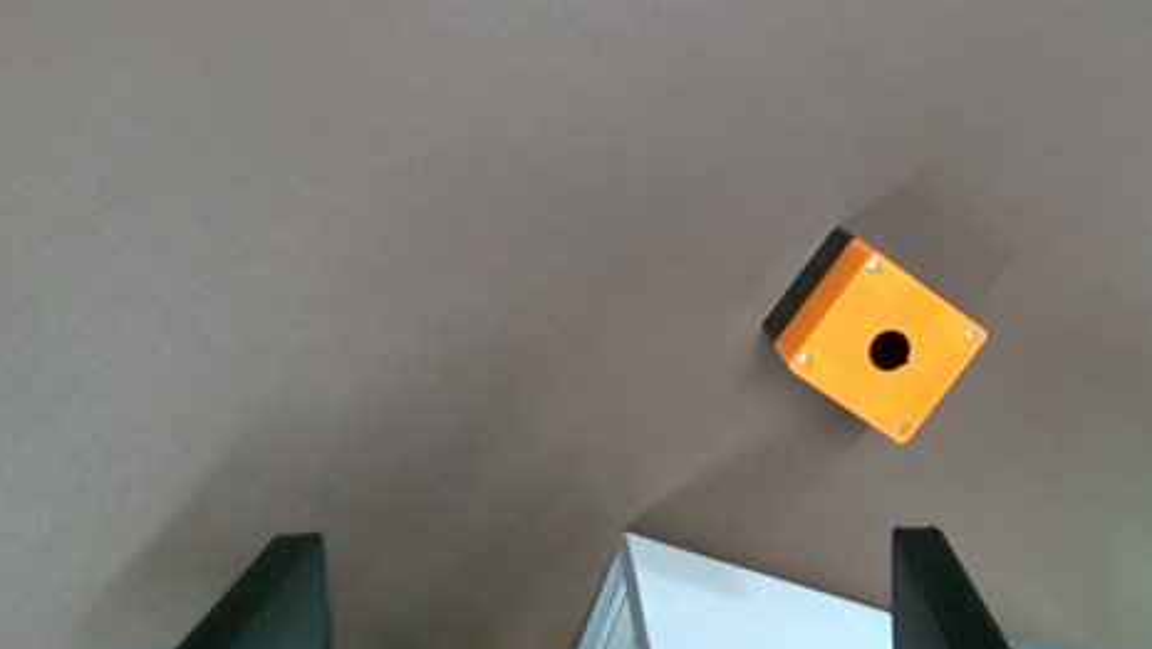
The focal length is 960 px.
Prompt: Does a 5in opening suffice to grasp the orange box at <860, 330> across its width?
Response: yes

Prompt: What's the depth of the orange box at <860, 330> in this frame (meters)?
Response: ~0.472m

